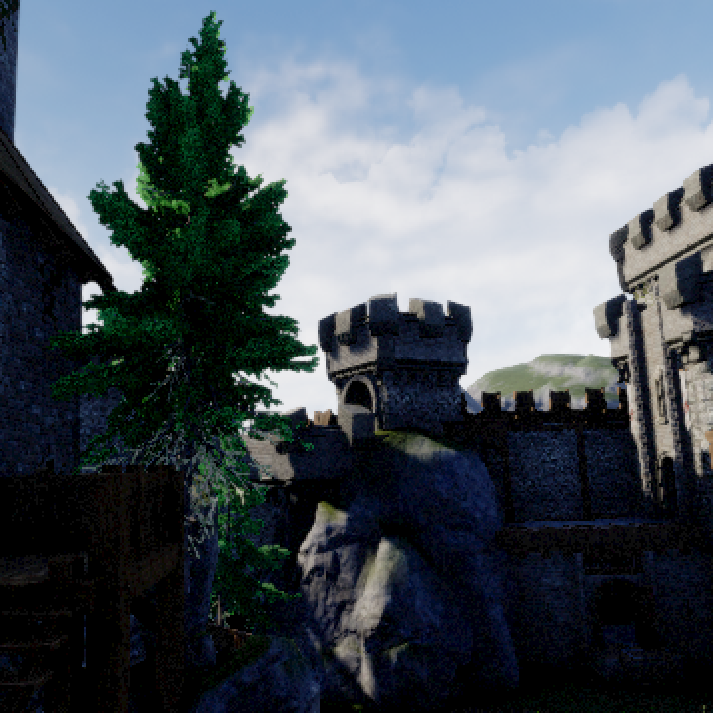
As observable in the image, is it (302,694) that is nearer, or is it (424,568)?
(302,694)

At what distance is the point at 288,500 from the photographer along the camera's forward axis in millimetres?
32086

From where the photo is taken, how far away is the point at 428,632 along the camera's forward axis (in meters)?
24.9

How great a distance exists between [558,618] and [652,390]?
12679 millimetres

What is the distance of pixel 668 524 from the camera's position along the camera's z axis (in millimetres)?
30376

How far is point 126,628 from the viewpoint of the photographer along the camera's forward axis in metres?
6.28

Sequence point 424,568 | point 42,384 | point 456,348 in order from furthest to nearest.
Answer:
point 456,348, point 424,568, point 42,384

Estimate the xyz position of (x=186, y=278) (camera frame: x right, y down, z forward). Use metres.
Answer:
(-3.27, -1.46, 11.94)

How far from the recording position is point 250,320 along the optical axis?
11756mm

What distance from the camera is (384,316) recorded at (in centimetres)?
3260

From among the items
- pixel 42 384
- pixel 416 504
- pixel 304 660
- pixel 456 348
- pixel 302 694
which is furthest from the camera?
pixel 456 348

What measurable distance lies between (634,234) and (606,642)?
24.5m

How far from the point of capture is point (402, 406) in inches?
1309

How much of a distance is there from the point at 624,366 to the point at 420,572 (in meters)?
17.5

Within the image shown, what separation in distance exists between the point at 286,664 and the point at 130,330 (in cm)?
635

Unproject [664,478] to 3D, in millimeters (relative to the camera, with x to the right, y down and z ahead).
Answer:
(15078, 6135, 33373)

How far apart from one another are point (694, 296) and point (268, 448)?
21075 mm

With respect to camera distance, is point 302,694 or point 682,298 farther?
point 682,298

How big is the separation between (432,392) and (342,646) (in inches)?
552

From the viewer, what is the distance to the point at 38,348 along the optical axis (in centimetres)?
1210

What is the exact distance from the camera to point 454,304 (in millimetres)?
35883

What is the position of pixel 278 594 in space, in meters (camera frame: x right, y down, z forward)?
(-3.32, 9.90, 26.08)

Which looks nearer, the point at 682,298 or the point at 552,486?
the point at 682,298
